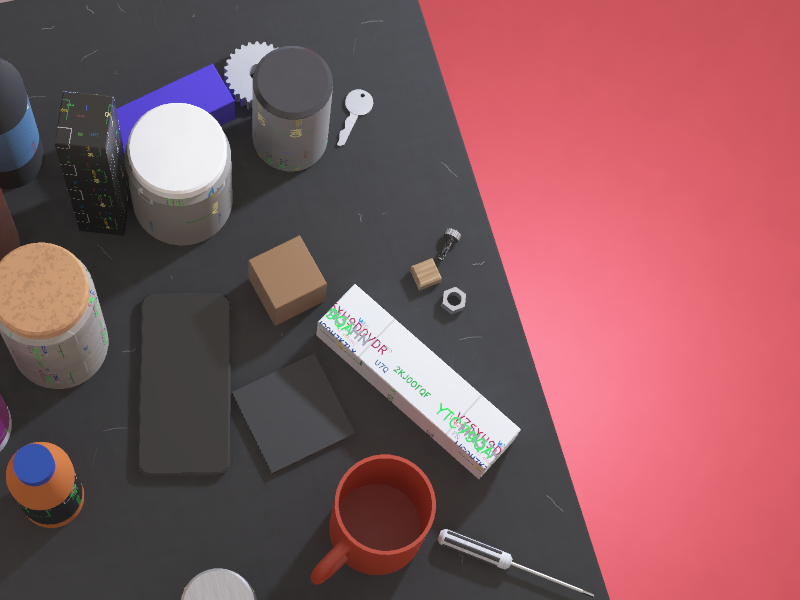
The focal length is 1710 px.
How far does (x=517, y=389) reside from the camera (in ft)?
4.786

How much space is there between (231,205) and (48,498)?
31.6cm

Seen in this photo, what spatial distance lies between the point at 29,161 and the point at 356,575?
1.458ft

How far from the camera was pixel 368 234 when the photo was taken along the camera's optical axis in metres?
1.491

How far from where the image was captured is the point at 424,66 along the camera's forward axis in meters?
1.545

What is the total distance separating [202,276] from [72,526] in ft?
0.784

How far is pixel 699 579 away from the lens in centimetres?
216.4

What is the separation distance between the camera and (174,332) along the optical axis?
1.441 meters

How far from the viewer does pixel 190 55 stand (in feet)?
5.019

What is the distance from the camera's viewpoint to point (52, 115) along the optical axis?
4.926 feet

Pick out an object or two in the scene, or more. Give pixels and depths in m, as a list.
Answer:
- screwdriver (491, 555): 1.399 m
- cube (287, 280): 1.421 m

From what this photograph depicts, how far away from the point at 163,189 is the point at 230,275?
13.5 centimetres

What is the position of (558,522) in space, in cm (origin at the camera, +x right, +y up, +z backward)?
(13.2, -18.6, -142.6)

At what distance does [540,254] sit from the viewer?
2281mm

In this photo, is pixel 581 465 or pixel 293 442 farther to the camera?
pixel 581 465

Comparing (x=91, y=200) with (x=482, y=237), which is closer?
(x=91, y=200)

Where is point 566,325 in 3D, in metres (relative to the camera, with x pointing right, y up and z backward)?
(0.220, -0.034, -2.253)

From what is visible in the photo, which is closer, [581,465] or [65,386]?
[65,386]
